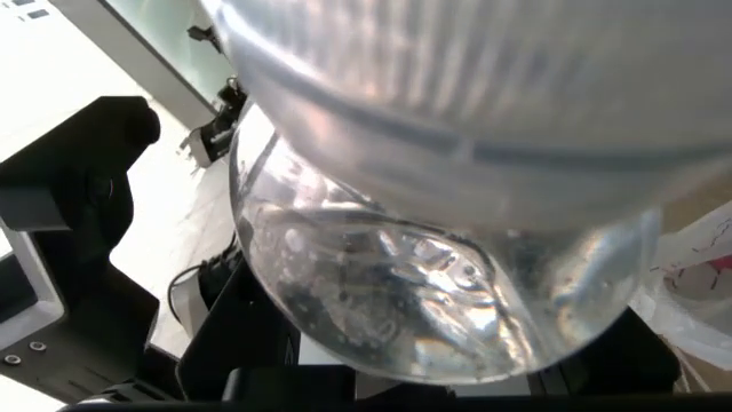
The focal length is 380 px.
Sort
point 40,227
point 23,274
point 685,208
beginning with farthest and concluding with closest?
point 685,208 > point 23,274 > point 40,227

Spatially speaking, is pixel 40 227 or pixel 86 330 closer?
pixel 40 227

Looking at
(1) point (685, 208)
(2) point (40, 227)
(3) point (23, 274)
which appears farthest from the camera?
(1) point (685, 208)

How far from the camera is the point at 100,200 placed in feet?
0.562

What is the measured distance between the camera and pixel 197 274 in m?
0.678

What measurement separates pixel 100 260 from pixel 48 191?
8.3cm

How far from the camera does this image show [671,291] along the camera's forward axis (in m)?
0.476

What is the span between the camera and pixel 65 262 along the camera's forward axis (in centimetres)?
18.8

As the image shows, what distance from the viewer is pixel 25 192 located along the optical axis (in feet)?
0.456

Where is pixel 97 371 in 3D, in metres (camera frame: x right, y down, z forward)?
(-0.176, 0.110, 0.243)

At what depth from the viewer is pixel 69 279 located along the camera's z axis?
0.633 feet

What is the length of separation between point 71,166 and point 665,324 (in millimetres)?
490

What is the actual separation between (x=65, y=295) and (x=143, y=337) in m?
0.071

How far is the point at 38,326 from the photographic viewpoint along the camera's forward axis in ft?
0.651

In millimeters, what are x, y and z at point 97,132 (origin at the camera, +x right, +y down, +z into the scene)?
(-127, -34, 175)

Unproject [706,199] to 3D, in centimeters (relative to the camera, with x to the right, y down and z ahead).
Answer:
(49.1, -0.7, 53.0)

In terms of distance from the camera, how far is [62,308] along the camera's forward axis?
19.4 centimetres

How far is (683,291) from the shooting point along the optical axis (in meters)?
0.472

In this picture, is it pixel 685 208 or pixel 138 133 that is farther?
pixel 685 208

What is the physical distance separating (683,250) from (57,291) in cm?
60.1

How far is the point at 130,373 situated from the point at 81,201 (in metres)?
0.155

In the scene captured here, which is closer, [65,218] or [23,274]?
[65,218]

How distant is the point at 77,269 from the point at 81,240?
0.021 meters
